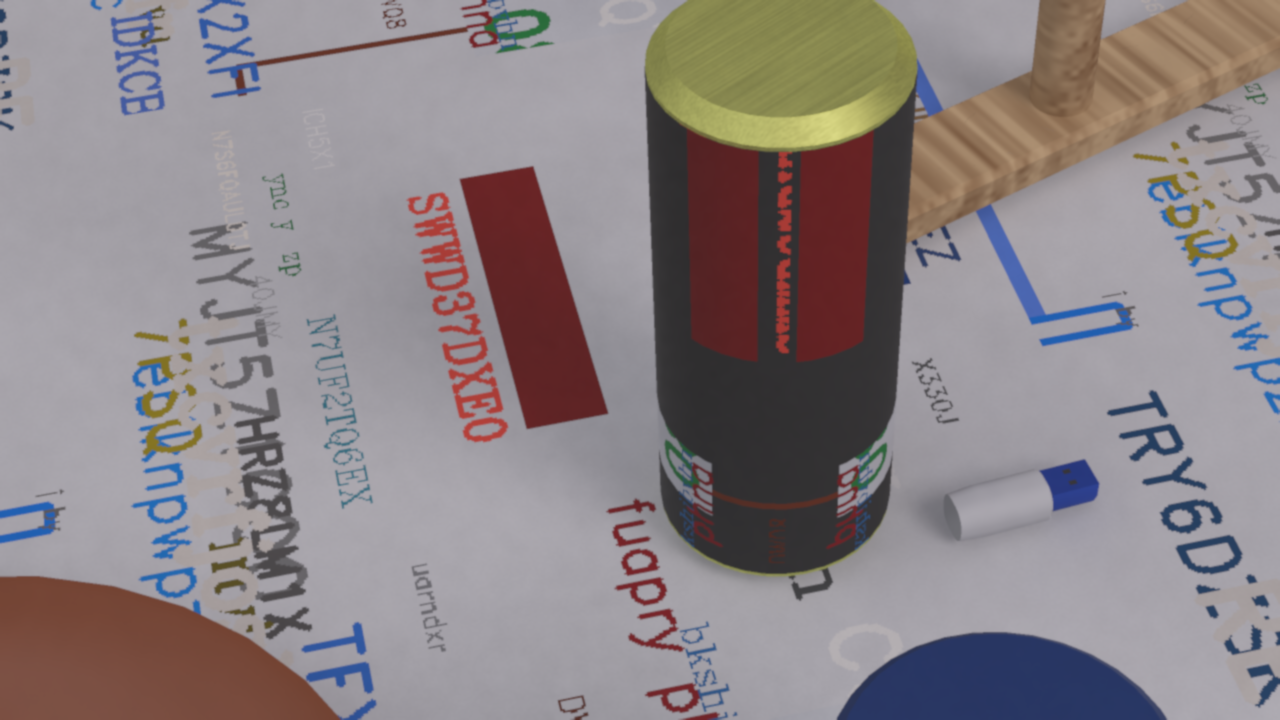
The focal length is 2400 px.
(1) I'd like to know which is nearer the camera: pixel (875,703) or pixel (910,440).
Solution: Pixel (875,703).
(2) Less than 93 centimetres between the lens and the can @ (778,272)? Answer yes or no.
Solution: Yes.
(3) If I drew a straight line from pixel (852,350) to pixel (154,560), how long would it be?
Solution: 17.3 centimetres.
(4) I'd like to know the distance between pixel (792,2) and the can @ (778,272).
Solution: 5.3 centimetres.
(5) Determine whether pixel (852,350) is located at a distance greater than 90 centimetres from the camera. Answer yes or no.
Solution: No.
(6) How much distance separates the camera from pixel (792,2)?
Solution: 47.2 centimetres.
